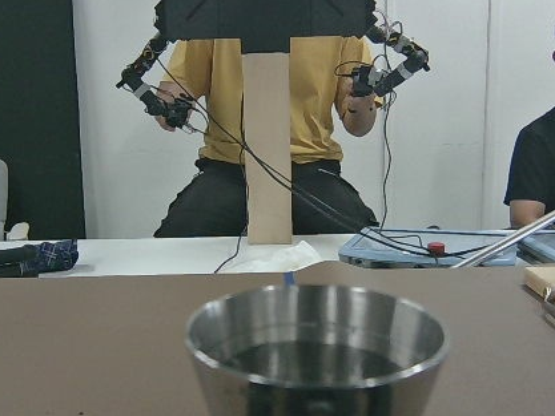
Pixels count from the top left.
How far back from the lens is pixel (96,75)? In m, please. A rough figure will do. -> 2.5 meters.
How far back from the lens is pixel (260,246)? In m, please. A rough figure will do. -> 1.3 meters.
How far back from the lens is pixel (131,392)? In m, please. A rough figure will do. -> 0.4 meters.
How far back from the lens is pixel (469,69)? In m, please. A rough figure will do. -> 2.6 meters.
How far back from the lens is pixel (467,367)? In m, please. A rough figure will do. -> 0.4 meters.
